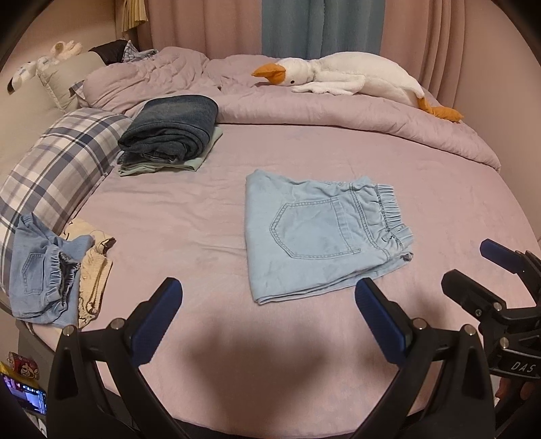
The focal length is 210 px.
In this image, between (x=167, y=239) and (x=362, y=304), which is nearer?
(x=362, y=304)

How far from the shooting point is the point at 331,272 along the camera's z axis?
22.9cm

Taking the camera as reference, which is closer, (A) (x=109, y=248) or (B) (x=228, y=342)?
(B) (x=228, y=342)

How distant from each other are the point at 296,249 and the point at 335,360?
14.2 centimetres

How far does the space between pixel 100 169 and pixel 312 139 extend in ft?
1.713

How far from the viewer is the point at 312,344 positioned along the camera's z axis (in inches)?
7.41

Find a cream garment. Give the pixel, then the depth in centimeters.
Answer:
(94, 273), 21.7 centimeters

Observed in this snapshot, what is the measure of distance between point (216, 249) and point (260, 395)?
0.189 meters

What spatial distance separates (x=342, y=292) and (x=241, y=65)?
952mm

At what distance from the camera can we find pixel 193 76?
0.674 m

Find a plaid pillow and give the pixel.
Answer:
[57, 169]

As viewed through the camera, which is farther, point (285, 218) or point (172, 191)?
point (172, 191)

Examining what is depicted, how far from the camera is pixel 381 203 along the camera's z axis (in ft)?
0.891

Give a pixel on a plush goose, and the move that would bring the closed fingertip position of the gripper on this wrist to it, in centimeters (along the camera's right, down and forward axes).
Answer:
[355, 77], offset (28.1, -50.6, 38.9)

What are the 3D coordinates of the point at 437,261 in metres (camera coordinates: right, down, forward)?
(0.261, 0.063, 0.241)

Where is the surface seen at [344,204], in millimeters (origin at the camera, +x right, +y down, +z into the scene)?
(105, -23, 279)

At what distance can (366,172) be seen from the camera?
0.381m

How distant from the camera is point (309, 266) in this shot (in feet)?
0.780

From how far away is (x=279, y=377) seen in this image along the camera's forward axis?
0.545 ft

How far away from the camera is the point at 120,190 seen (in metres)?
0.352

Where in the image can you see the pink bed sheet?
[175, 223]
